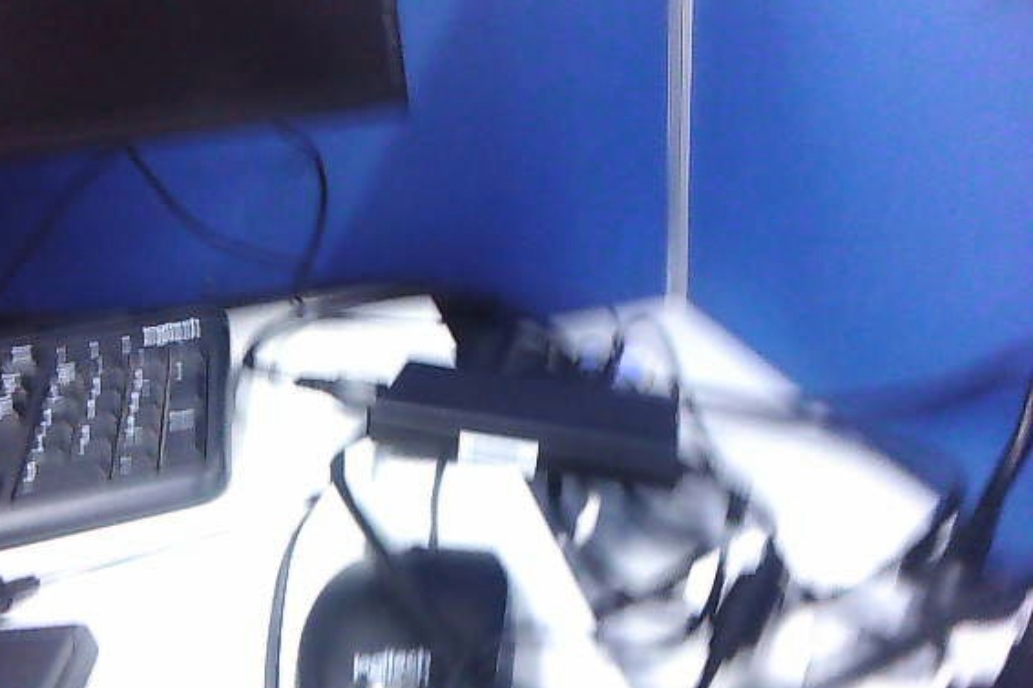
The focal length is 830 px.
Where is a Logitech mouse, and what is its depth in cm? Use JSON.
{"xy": [365, 643], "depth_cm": 21.7}
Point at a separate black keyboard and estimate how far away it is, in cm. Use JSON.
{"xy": [53, 433], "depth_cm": 37.1}
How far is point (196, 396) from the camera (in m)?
0.387
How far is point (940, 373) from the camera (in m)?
0.374
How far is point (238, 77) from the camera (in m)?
0.376
